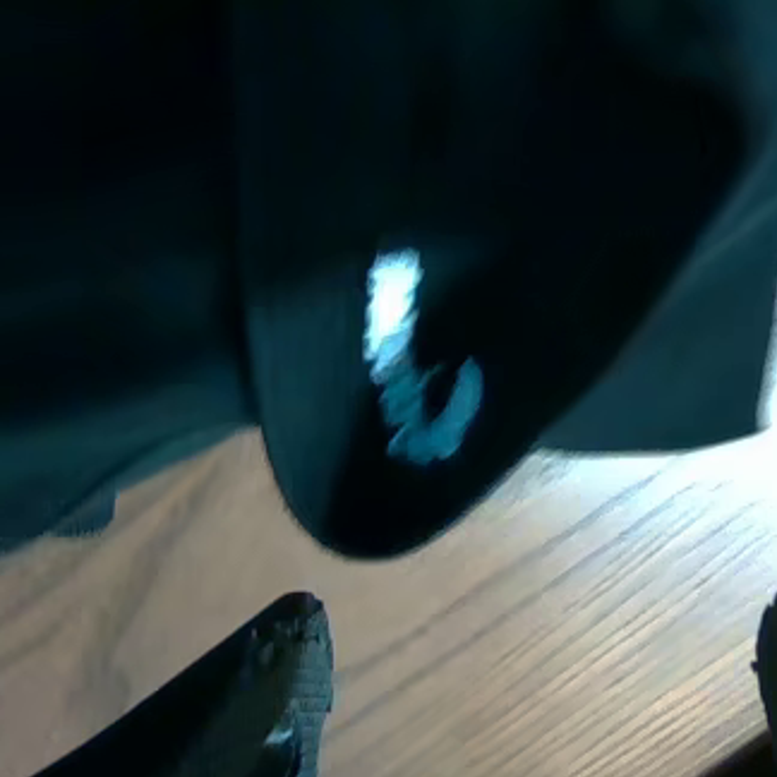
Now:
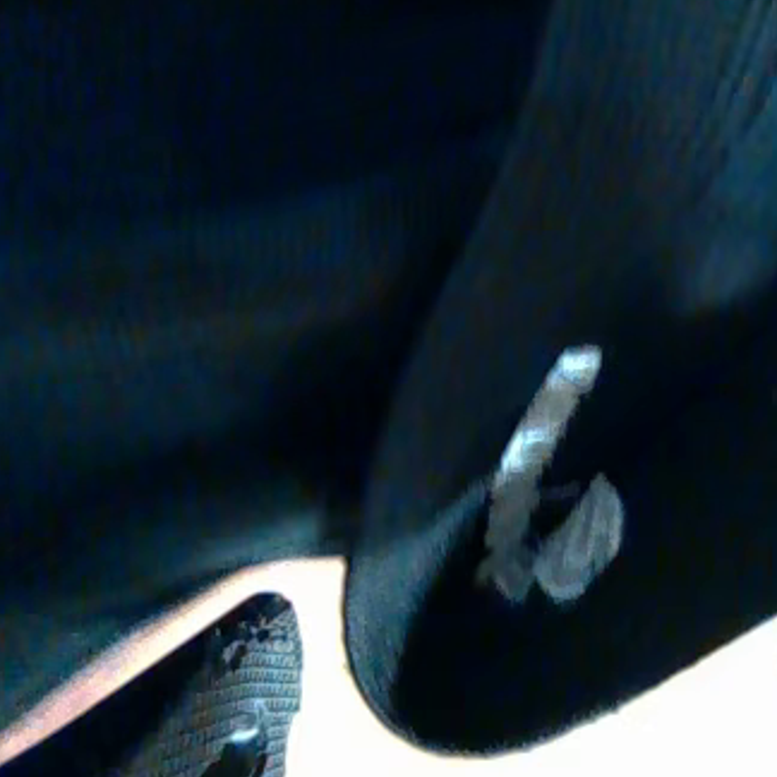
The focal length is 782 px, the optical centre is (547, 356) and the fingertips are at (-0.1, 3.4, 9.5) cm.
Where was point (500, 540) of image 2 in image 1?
[394, 417]
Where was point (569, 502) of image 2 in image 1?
[446, 380]
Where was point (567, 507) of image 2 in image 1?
[446, 386]
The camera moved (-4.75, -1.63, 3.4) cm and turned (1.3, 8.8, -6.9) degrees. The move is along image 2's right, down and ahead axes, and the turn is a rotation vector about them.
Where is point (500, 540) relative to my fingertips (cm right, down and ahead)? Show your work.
Match in image 1: (394, 417)
Lens distortion: small
With the camera's turn undone = (394, 417) rotated by (-1.3, -8.8, 6.9) degrees = (257, 411)
Disparity in x = 257 - 500 = -243 px
Pixels from centre = 257 - 547 = -290 px
Depth = (focal length × move right - pixels from centre × move ahead) / disparity = (782 × (-4.75) - (-290) × 3.4) / (-243) = (-3714.5 - (-986)) / (-243) = -2728.5 / (-243) = 11.2 cm
Right of the camera = (x - centre x) × depth / focal length = (500 - 547) × 11.2 / 782 = -0.7 cm
Down from the camera = (y - centre y) × depth / focal length = (540 - 356) × 11.2 / 782 = 2.6 cm
From the fingertips = (right, down, depth) - fingertips = (-0.7, 2.6, 11.2) - (-0.1, 3.4, 9.5) = (-0.6, -0.8, 1.7) cm
Would the fingertips close on that exact spot? no
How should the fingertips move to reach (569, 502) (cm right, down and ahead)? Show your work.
Match in image 1: (446, 380)
Lens distortion: small
With the camera's turn undone = (446, 380) rotated by (-1.3, -8.8, 6.9) degrees = (317, 379)
Disparity in x = 317 - 569 = -252 px
Pixels from centre = 317 - 547 = -230 px
Depth = (focal length × move right - pixels from centre × move ahead) / disparity = (782 × (-4.75) - (-230) × 3.4) / (-252) = (-3714.5 - (-782)) / (-252) = -2932.5 / (-252) = 11.6 cm
Right of the camera = (x - centre x) × depth / focal length = (569 - 547) × 11.6 / 782 = 0.3 cm
Down from the camera = (y - centre y) × depth / focal length = (502 - 356) × 11.6 / 782 = 2.2 cm
From the fingertips = (right, down, depth) - fingertips = (0.3, 2.2, 11.6) - (-0.1, 3.4, 9.5) = (0.4, -1.2, 2.1) cm
Would the fingertips close on that exact spot? no
